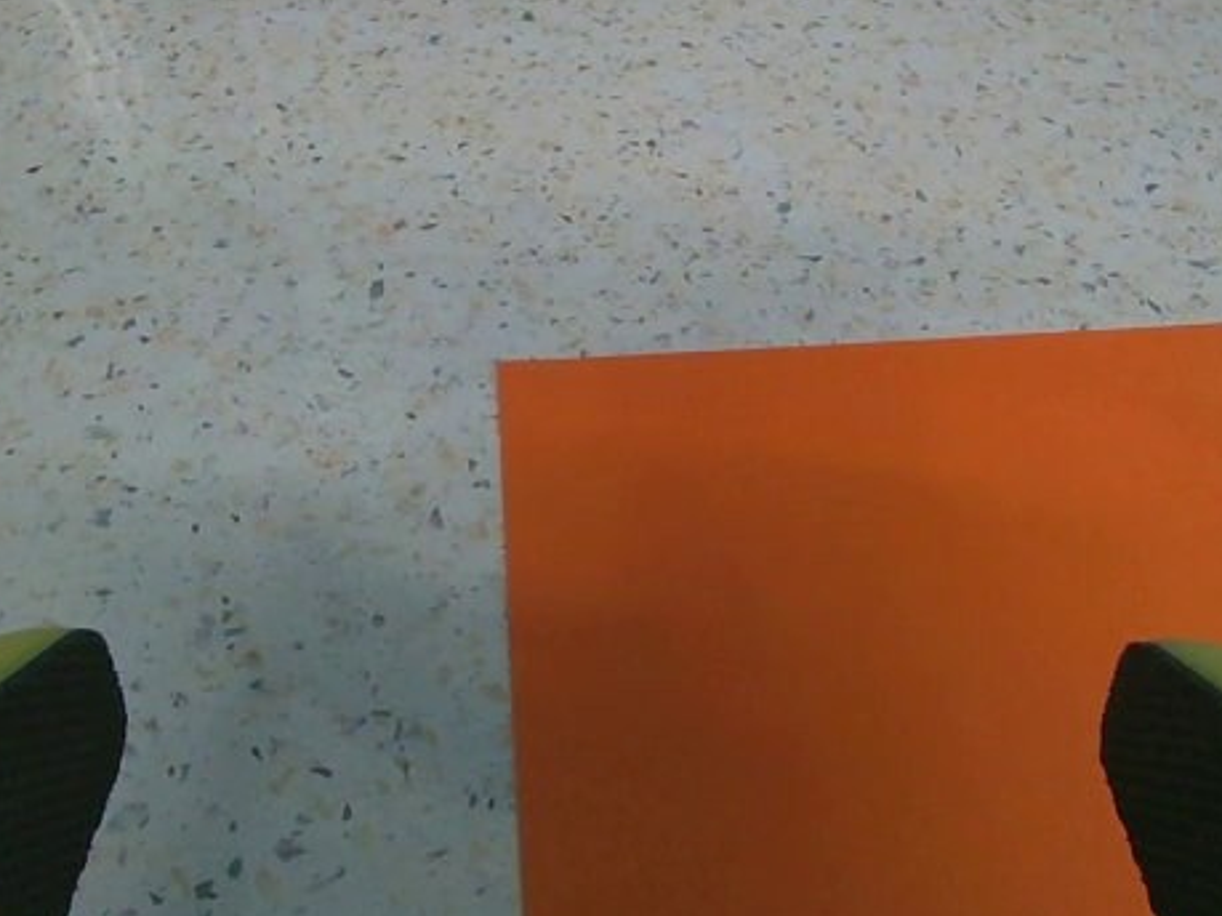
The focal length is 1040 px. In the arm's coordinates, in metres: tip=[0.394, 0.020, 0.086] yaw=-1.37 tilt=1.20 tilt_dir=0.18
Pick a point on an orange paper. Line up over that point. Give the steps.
Orange paper: at (829, 589)
Spot straight below the gripper: (583, 890)
Error right in the picture: about 0.042 m
Error up in the picture: about 0.048 m
Picture right, in the arm's axes = (cos(yaw), sin(yaw)) = (cos(-1.37), sin(-1.37)) = (0.199, -0.980)
Picture up, in the arm's axes = (-sin(yaw), cos(yaw)) = (0.980, 0.199)
Move = error right * picture right + error up * picture up = 0.042 * (0.199, -0.980) + 0.048 * (0.980, 0.199) = (0.055, -0.032) m
Target = tip + move = (0.394, 0.020) + (0.055, -0.032) = (0.449, -0.012) m
Distance to move = sqrt(0.055^2 + (-0.032)^2) = 0.064 m
Lined up already (within 0.02 m)? 0.064 >= 0.02, so no
